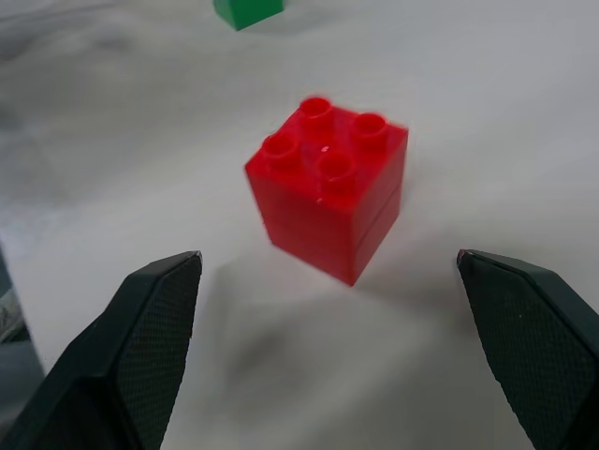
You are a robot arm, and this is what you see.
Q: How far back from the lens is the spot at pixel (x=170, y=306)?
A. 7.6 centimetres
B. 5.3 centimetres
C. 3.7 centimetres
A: A
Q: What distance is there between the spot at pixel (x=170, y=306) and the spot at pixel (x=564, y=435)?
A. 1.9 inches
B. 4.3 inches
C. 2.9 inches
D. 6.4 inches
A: C
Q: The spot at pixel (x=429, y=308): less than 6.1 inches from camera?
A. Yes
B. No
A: A
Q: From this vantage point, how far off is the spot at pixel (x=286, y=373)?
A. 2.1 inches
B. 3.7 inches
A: B
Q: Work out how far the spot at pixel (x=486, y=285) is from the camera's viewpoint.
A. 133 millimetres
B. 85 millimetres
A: B
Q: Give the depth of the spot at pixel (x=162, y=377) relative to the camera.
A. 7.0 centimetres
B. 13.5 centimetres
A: A
